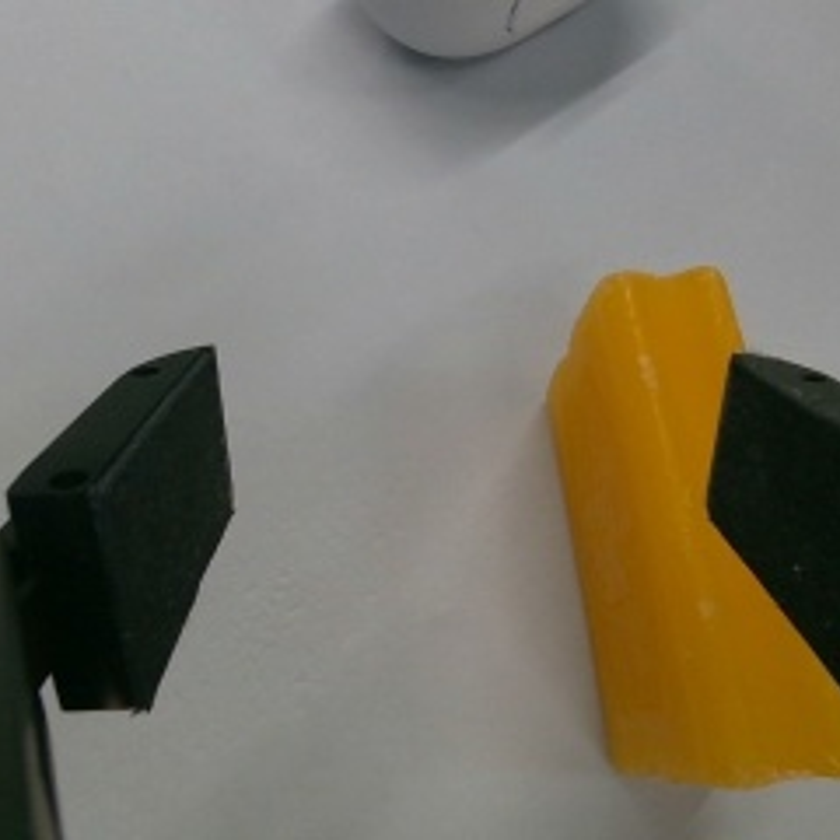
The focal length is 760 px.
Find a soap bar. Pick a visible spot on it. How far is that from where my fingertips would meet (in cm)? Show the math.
Where the fingertips would meet: pixel (453, 387), depth ≈ 10.8 cm
Soap bar: pixel (733, 715), depth ≈ 13.4 cm
Ahead = object depth − fingertip depth = 13.4 − 10.8 = 2.6 cm
Right of the fingertips ≈ 5.1 cm
Down from the fingertips ≈ 5.7 cm
Distance = √(ahead² + right² + down²) = √(2.6² + 5.1² + 5.7²) = 8.1 cm
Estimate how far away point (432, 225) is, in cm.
25.5
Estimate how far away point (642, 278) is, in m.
0.170
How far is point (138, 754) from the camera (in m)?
0.184
